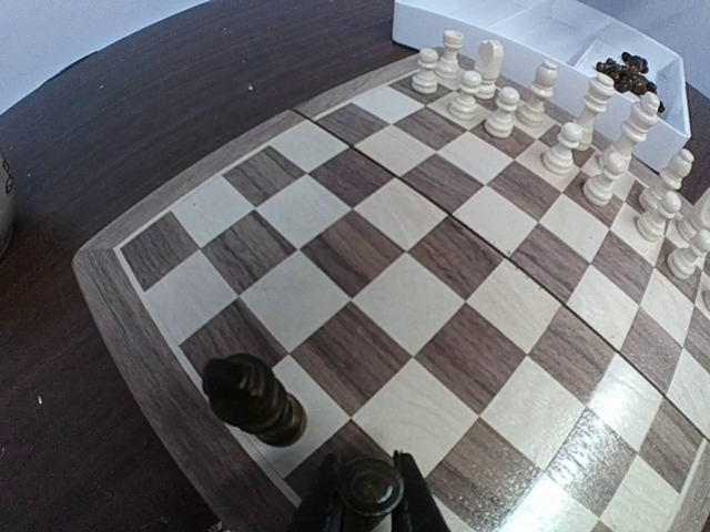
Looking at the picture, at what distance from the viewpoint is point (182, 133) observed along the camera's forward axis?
0.225 m

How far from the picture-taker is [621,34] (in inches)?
12.99

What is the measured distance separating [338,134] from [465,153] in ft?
0.215

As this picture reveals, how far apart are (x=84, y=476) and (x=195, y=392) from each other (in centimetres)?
7.9

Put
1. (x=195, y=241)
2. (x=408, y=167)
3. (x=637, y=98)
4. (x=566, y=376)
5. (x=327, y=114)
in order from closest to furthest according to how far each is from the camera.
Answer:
(x=566, y=376) → (x=195, y=241) → (x=408, y=167) → (x=327, y=114) → (x=637, y=98)

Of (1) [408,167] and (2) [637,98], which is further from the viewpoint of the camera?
(2) [637,98]

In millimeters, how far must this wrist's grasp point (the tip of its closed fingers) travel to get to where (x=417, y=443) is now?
23

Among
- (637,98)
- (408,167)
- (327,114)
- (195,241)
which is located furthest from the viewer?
(637,98)

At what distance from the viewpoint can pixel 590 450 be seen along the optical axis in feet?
0.349

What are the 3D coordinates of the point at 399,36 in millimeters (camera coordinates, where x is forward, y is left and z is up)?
(287, -32, 216)

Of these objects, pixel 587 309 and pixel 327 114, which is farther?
pixel 327 114

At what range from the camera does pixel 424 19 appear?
261 millimetres

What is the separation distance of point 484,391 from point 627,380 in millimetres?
63

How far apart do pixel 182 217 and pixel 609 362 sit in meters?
0.192

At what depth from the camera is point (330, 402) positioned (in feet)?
0.383

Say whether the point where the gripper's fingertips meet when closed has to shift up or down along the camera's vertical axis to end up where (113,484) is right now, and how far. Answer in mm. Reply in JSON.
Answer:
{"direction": "down", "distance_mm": 34}

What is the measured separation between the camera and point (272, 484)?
0.336ft

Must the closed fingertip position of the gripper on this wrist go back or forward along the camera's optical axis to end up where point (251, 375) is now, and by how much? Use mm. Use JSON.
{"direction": "back", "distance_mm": 24}

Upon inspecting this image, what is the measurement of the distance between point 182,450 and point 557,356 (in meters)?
0.137

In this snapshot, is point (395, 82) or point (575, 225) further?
point (395, 82)

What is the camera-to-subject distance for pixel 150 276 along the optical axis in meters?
0.139

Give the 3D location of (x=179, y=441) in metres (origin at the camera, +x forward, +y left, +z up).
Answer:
(0.107, 0.062, -0.055)

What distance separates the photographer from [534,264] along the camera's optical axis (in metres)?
0.145

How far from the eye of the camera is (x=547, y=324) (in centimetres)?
13.1

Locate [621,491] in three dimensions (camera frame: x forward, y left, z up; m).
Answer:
(0.097, -0.093, -0.077)

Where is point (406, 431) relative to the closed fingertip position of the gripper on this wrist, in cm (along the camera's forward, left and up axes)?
(1.9, -1.2, 0.4)

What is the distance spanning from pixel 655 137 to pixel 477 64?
148mm
